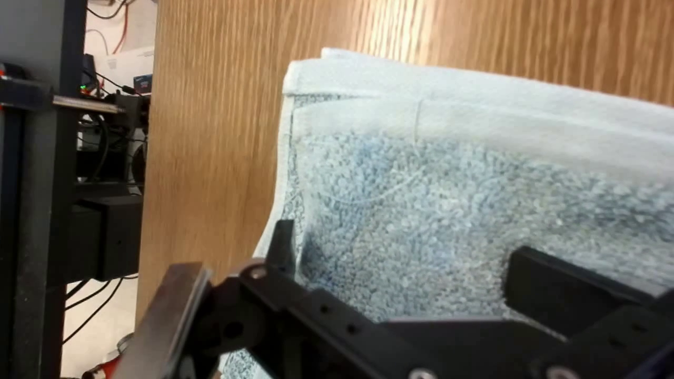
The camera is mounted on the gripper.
Compare the surface at (201, 295) with the surface at (174, 171): which one is closer to the camera?
1) the surface at (174, 171) 2) the surface at (201, 295)
2) the surface at (201, 295)
how far away is the surface at (404, 151) from the surface at (174, 171)
1) 0.078 meters 2) 0.138 meters
2) 0.138 meters
Distance of the surface at (443, 178) from the lens?
1) 0.086 meters 2) 0.142 meters 3) 0.052 meters 4) 0.234 meters
2) 0.142 meters
Would you say the surface at (404, 151) sits under 0.069 meters away from the camera?
1) Yes 2) No
2) No
